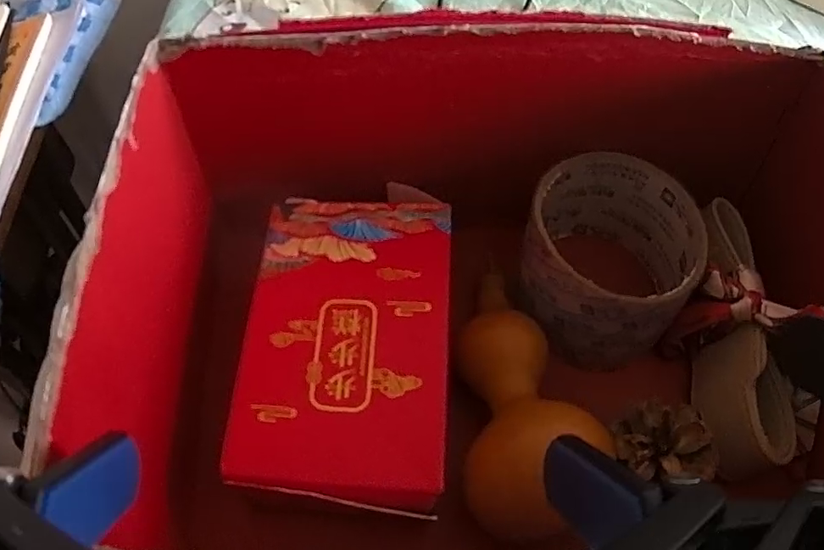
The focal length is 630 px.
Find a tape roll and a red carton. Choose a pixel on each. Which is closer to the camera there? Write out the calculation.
Tape roll: pixel (618, 198), depth ≈ 28.6 cm
Red carton: pixel (340, 382), depth ≈ 23.4 cm
Depths: 23.4 < 28.6
Closer: red carton
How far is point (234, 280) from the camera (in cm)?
31.3
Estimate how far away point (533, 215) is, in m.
0.252
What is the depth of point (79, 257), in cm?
17.1
